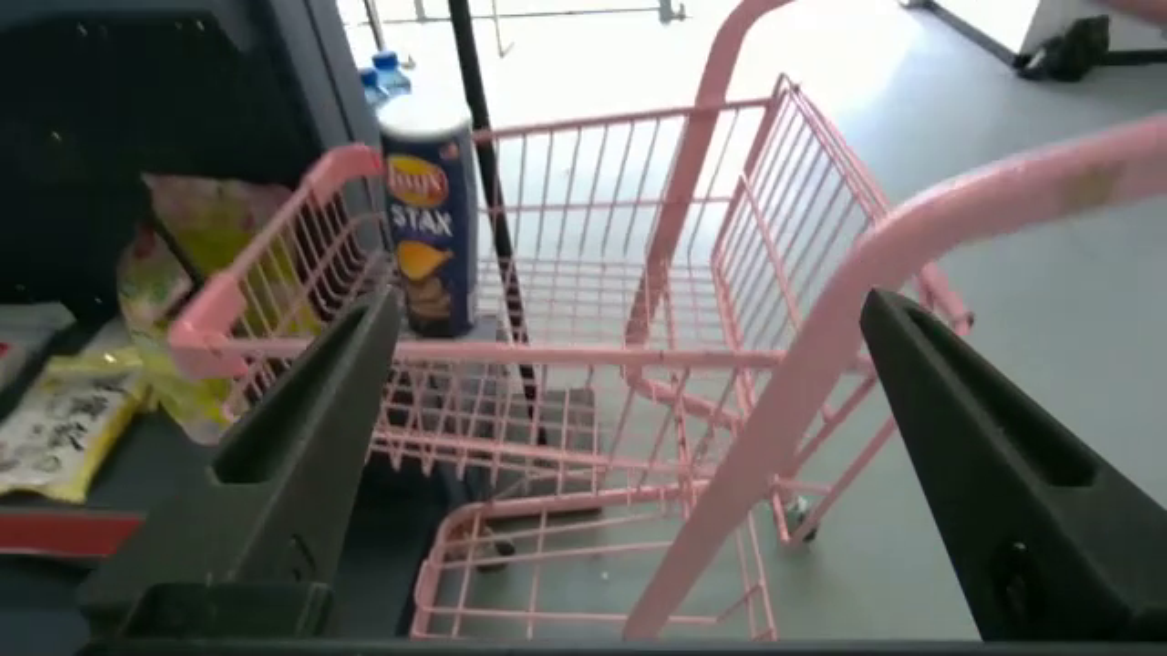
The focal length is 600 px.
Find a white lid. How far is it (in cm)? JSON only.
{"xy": [423, 117], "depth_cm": 43.5}
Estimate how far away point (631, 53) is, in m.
3.20
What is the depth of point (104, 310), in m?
0.76
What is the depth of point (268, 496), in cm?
7.8
